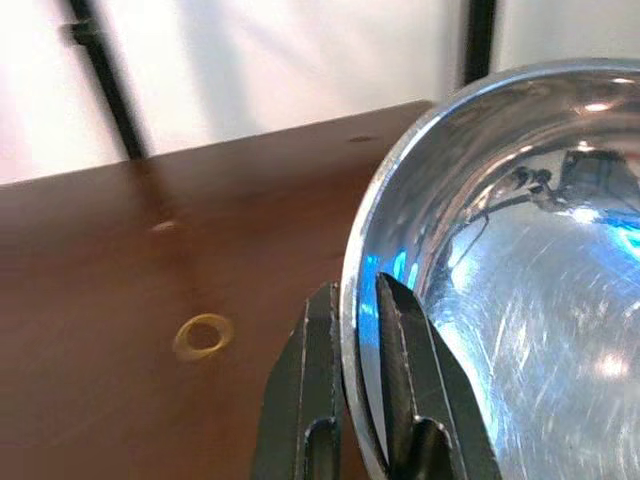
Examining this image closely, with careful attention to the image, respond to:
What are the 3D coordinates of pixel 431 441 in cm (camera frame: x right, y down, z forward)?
(1.8, 3.3, 6.6)

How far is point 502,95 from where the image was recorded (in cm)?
12.3

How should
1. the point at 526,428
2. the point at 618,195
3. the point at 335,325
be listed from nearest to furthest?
the point at 335,325
the point at 526,428
the point at 618,195

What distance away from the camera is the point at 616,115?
5.40 inches

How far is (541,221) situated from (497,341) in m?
0.050

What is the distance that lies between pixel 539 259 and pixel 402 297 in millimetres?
79

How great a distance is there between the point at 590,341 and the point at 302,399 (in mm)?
105

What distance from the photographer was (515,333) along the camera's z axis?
0.130 metres

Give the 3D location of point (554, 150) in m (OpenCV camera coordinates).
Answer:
(0.082, -0.031, 0.144)

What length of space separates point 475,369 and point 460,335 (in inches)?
0.43

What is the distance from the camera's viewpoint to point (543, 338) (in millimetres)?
129

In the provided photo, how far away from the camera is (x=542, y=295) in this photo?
13.7cm

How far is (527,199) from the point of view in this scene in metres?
0.148

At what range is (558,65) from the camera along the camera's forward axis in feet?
0.404

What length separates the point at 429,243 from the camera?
5.25 inches

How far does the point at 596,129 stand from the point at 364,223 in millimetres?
101

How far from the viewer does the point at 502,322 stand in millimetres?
132

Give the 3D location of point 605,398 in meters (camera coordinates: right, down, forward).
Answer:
(0.082, 0.047, 0.118)

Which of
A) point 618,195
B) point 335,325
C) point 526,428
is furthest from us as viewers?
point 618,195

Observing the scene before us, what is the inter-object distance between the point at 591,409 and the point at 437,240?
65 millimetres

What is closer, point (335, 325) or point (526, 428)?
point (335, 325)

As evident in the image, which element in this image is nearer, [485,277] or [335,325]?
[335,325]

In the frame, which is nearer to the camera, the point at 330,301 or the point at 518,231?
the point at 330,301
